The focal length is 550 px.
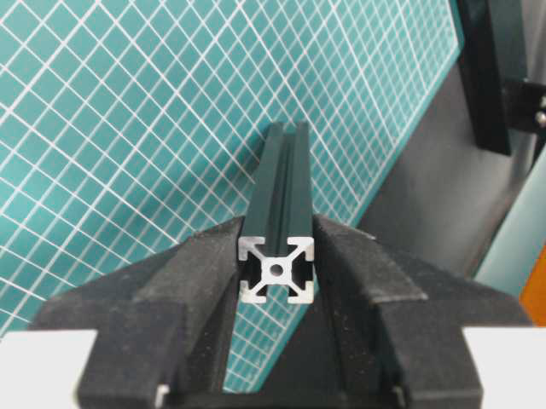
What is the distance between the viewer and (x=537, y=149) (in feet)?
2.09

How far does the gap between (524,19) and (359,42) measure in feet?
0.78

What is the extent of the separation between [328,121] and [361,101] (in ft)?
0.10

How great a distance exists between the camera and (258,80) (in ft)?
0.85

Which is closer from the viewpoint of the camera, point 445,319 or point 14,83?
point 445,319

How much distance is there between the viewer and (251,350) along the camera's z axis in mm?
331

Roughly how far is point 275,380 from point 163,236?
0.17 metres

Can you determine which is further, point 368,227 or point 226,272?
point 368,227

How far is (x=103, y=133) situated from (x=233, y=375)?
0.579 ft

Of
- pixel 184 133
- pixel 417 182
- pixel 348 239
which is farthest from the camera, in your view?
pixel 417 182

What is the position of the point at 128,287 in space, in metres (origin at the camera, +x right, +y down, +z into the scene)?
(-0.023, 0.012, 0.089)

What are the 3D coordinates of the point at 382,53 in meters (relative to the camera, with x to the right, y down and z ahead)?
(0.067, -0.095, 0.329)

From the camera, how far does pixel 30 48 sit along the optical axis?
17.8 cm

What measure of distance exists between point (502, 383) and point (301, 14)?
0.760 ft

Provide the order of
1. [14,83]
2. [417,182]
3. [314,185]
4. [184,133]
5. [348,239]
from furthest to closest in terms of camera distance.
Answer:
1. [417,182]
2. [314,185]
3. [184,133]
4. [14,83]
5. [348,239]

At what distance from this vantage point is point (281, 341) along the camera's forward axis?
35.5 cm

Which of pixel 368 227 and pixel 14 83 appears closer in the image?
pixel 14 83

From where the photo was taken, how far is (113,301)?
8.3 centimetres

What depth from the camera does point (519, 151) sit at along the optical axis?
59.0cm

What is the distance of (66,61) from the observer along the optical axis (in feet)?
0.62

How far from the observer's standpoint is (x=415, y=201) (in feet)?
1.44

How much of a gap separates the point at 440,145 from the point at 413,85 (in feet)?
0.27

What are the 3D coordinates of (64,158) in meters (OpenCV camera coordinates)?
(-0.074, -0.019, 0.200)
